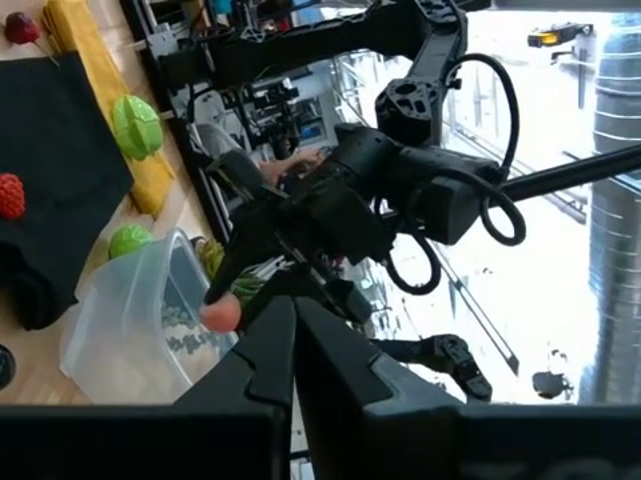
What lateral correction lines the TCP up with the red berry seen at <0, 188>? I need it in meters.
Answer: left by 0.166 m
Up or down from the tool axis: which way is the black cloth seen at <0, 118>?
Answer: up
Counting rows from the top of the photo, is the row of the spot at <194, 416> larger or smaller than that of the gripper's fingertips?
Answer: larger
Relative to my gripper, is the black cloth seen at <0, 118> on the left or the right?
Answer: left
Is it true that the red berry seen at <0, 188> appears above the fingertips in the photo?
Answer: yes
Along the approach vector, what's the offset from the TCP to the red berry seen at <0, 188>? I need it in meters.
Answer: 0.156 m
